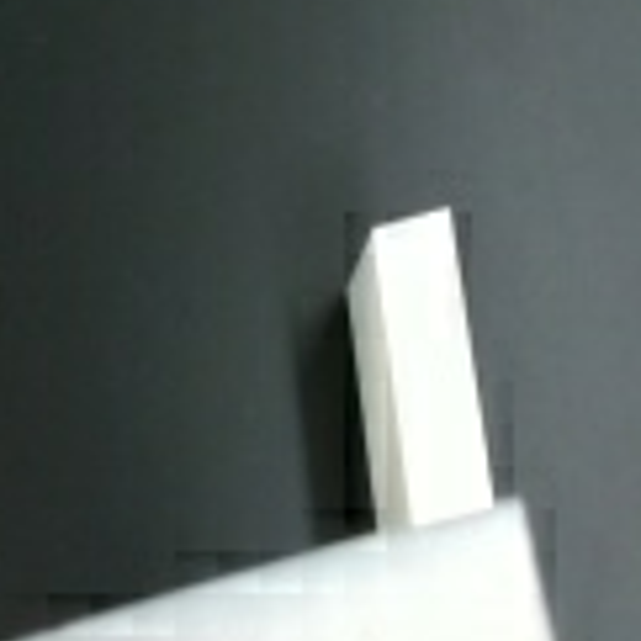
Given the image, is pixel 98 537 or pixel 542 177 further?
pixel 542 177

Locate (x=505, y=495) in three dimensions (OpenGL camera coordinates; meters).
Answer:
(0.051, -0.027, -0.240)

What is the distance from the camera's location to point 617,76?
267mm

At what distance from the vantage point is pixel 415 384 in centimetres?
21.0

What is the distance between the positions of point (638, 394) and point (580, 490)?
2.5cm

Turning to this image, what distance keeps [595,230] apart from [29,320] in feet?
0.54

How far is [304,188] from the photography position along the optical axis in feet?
0.80

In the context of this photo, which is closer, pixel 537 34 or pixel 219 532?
pixel 219 532

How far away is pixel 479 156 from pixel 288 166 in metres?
0.06

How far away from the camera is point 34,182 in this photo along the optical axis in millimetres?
228

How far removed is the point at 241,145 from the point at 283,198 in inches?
0.59

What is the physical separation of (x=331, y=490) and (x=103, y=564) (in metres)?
0.06

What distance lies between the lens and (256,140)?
243mm

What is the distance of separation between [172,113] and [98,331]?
4.2cm

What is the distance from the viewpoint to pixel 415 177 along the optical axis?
250 mm

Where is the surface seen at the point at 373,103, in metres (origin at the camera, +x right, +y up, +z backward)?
(0.015, 0.036, -0.251)

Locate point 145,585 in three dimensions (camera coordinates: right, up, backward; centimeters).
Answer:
(-4.6, -3.9, -21.7)

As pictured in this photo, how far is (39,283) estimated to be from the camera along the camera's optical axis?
224 mm

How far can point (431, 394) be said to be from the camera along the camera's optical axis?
0.21m

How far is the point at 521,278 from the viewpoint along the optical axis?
9.89 inches
